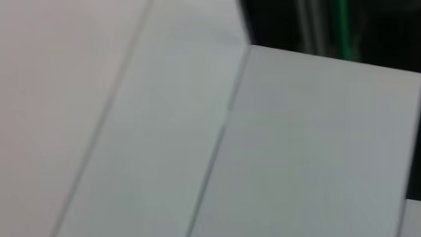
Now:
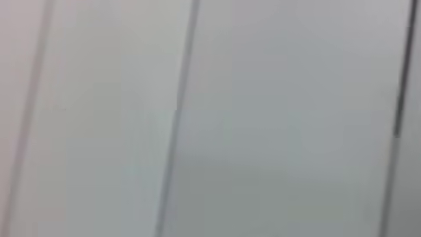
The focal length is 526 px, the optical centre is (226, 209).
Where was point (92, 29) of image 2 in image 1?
[104, 202]
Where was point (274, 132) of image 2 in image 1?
out of view
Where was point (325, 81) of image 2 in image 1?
out of view
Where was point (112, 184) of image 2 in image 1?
out of view
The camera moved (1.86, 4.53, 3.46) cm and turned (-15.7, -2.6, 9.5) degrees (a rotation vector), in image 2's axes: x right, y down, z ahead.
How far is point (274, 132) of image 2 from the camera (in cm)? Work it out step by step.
Same point in image 1: out of view, so can't triangulate
Depth by eye ≈ 95.4 cm
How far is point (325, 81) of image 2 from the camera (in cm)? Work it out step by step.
Same point in image 1: out of view, so can't triangulate
Depth by eye ≈ 94.8 cm
